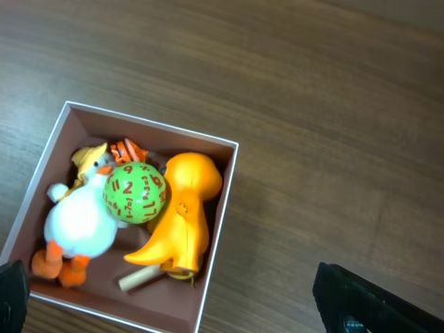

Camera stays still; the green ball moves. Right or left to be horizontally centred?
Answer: Right
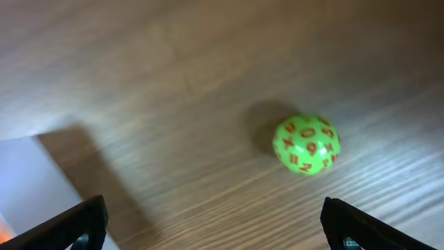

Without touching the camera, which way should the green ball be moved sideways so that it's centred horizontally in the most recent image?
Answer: Left
